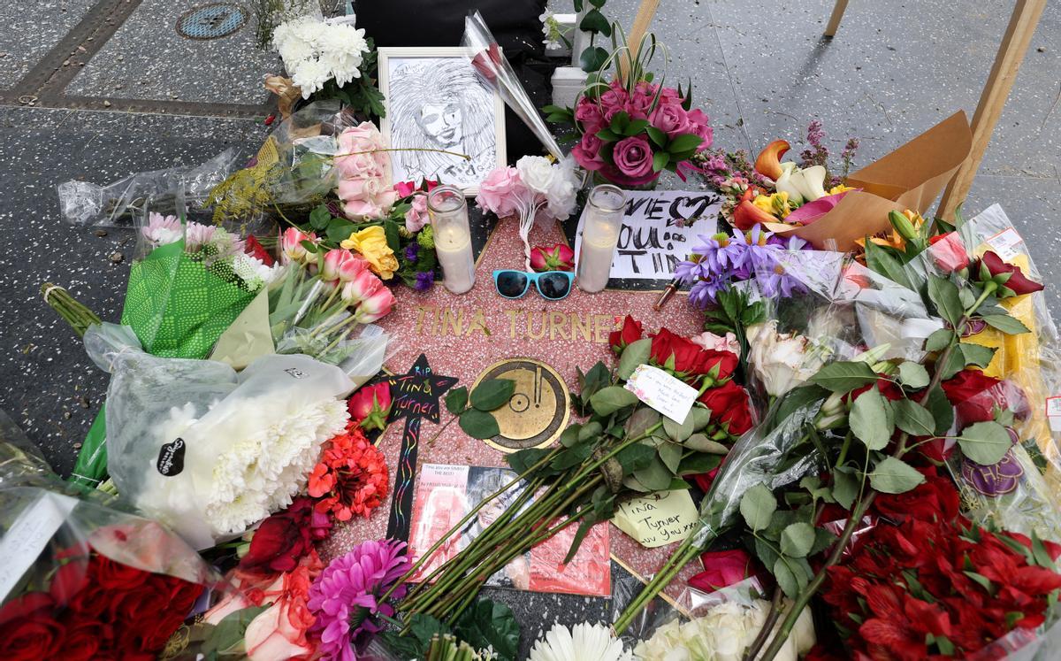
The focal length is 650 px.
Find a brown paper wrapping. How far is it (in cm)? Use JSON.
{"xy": [891, 187], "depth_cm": 101.1}
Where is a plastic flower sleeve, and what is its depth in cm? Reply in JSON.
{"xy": [212, 433], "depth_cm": 70.4}
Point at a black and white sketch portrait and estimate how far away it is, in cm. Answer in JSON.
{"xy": [439, 117], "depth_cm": 118.0}
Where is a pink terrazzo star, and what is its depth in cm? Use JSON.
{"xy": [500, 339], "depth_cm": 100.5}
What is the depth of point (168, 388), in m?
0.756
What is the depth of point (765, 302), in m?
0.895
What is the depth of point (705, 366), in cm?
82.8
